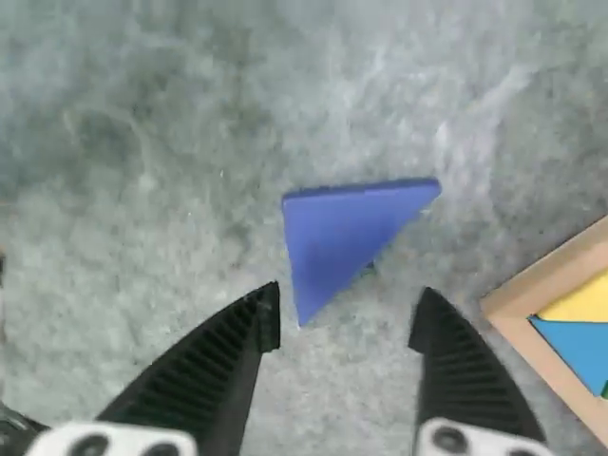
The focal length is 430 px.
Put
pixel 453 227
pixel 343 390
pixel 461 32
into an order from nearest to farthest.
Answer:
pixel 461 32
pixel 453 227
pixel 343 390

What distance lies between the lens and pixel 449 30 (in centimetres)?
11.4

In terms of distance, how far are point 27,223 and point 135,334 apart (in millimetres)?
52

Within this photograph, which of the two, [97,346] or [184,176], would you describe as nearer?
[184,176]

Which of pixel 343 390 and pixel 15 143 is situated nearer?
pixel 15 143

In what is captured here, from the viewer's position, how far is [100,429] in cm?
7.1

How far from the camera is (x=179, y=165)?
5.10 inches

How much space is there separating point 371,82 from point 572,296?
9.4 centimetres

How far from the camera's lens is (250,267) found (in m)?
0.14

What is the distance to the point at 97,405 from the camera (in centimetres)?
17.0

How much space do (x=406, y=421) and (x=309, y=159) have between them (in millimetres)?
115

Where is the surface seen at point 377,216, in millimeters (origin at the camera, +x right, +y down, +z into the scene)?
(19, -4, 127)

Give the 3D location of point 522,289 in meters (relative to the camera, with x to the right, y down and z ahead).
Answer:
(0.068, 0.020, 0.140)

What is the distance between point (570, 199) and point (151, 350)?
5.97 inches

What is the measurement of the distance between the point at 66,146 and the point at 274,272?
0.07 m

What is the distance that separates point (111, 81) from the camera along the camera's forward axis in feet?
0.39

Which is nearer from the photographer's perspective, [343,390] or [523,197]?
[523,197]

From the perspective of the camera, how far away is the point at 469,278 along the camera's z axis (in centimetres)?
14.6

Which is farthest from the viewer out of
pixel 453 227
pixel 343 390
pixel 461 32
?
pixel 343 390

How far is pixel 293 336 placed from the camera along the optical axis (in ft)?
0.51

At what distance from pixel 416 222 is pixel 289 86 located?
5.8 cm

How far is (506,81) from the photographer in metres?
0.12

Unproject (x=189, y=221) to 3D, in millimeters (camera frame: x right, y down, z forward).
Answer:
(-40, -2, 137)
